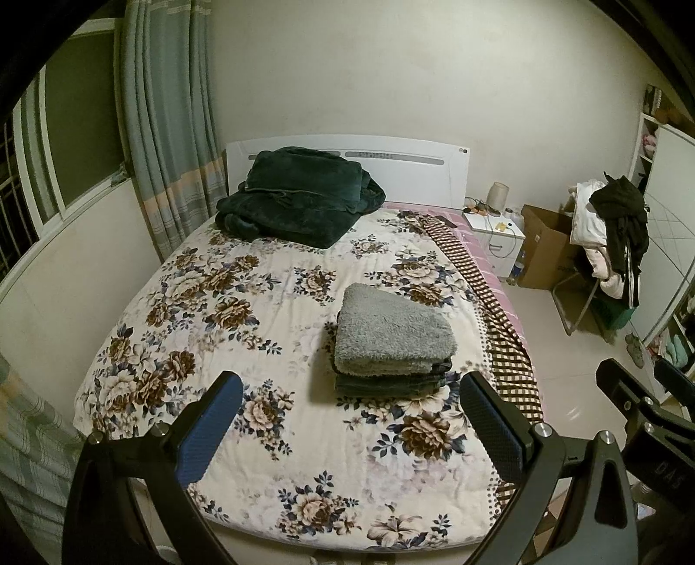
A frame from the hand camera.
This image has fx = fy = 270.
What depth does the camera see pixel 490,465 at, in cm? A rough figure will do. Approximately 53 cm.
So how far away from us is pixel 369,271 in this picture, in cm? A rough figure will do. Approximately 120 cm.
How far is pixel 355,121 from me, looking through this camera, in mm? Approximately 1617 mm.
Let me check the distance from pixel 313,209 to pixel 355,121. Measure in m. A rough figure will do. Approximately 0.84 m.
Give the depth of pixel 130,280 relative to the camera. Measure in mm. Approximately 1239 mm.
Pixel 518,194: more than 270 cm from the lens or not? Nope.
